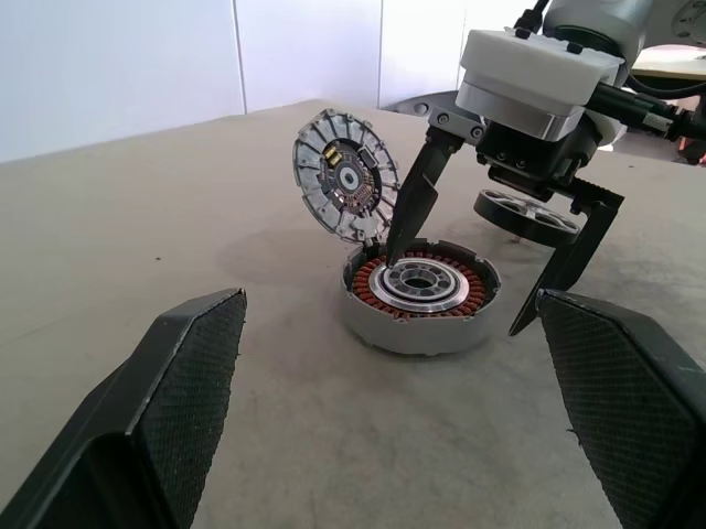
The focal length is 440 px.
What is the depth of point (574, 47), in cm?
14.9
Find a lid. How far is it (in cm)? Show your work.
Pixel: (344, 165)
Edge pixels: (331, 231), (357, 119)
Span in pixels = sqrt((357 - 331)^2 + (231 - 119)^2) = 115 px
Real span ≈ 6.6 cm
Depth = focal length * real span / span in pixels = 440 * 6.6 / 115 = 25.3 cm
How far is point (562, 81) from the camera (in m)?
0.142
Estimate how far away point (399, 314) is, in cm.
23.1
